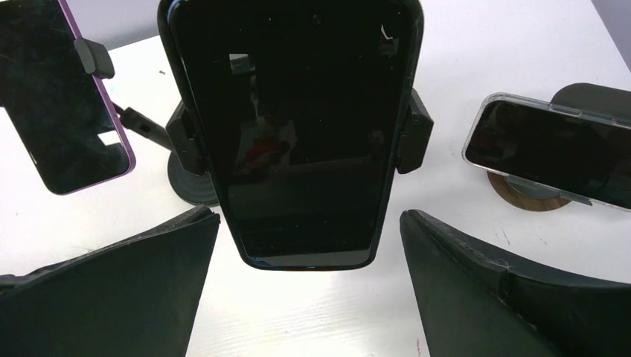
The fingertips lie closer to one of the phone stand at <588, 97> and the dark phone at <295, 70>: the dark phone.
